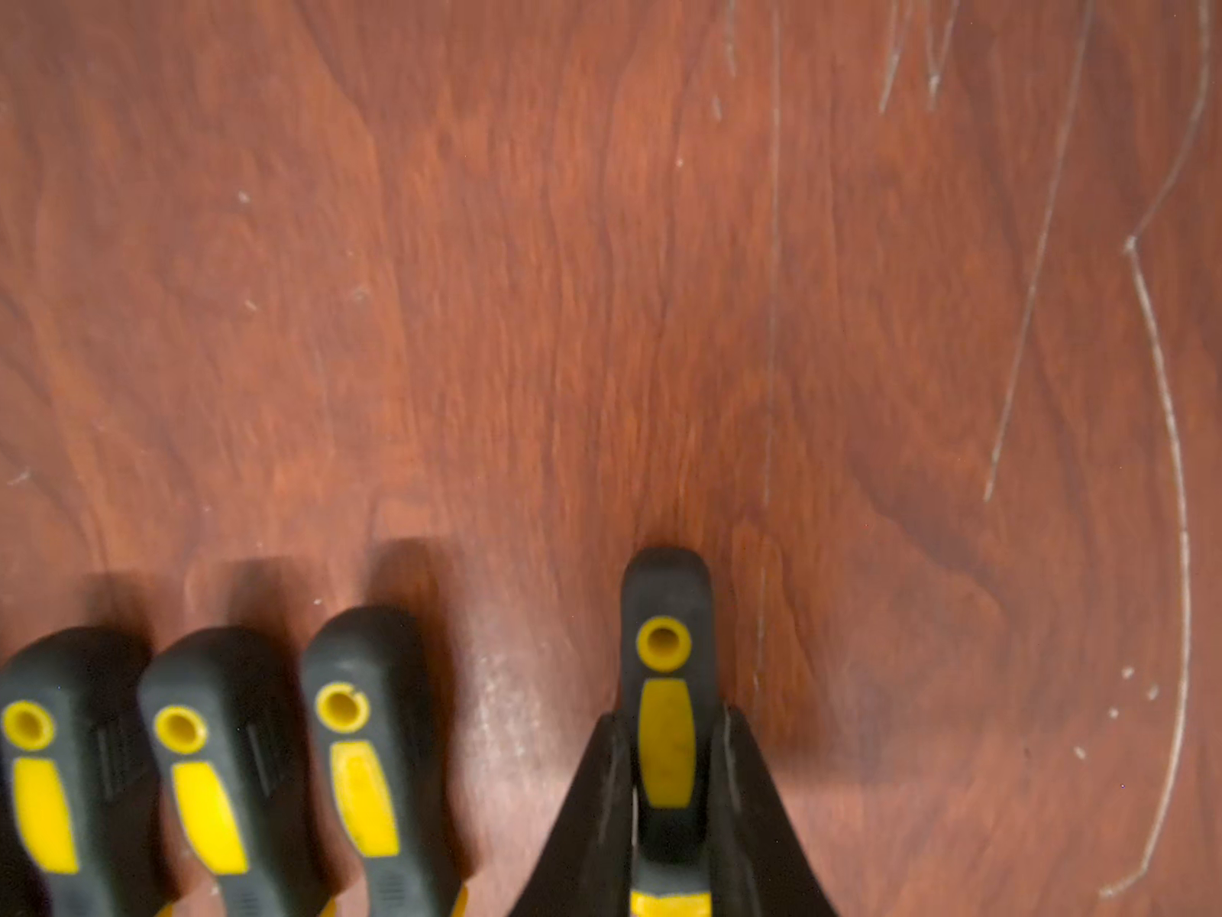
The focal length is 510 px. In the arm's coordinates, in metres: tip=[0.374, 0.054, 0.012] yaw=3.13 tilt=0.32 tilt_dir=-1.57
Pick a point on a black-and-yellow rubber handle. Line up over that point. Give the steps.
Black-and-yellow rubber handle: at (216, 695)
Where the gripper would land: (682, 746)
Gap right in the picture ≈ -0.074 m
Gap up in the picture ≈ 0.015 m
Picture right, in the arm's axes = (cos(yaw), sin(yaw)) = (cos(3.13), sin(3.13)) = (-1.000, 0.012)
Picture up, in the arm's axes = (-sin(yaw), cos(yaw)) = (-0.012, -1.000)
Move = gap right × picture right + gap up × picture up = -0.074 × (-1.000, 0.012) + 0.015 × (-0.012, -1.000) = (0.074, -0.016) m
Goal = tip + move = (0.374, 0.054) + (0.074, -0.016) = (0.448, 0.038) m
Length of the move = √(0.074² + (-0.016)²) = 0.076 m
Lined up to begin with (within 0.02 m)? 0.076 ≥ 0.02, so no
